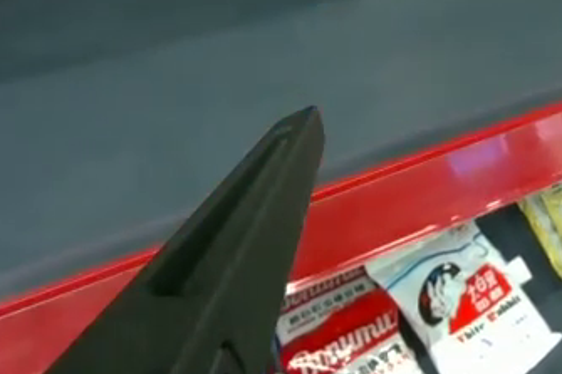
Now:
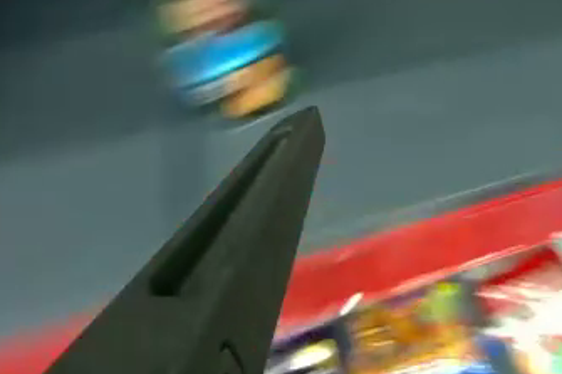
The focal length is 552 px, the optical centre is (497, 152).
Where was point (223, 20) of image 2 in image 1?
out of view
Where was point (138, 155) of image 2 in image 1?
out of view
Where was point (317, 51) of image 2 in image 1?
out of view
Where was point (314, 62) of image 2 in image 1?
out of view
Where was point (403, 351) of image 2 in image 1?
out of view
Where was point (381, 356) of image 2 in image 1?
out of view
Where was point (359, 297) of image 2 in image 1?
out of view
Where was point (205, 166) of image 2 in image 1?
out of view
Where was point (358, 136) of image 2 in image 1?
out of view
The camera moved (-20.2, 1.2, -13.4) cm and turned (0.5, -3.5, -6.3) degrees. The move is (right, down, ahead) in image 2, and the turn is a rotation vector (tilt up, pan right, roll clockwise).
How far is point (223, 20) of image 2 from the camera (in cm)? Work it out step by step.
In image 1: out of view, so can't triangulate
Estimated depth ≈ 34.6 cm
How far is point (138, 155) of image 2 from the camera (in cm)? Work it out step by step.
In image 1: out of view, so can't triangulate
Estimated depth ≈ 36.4 cm
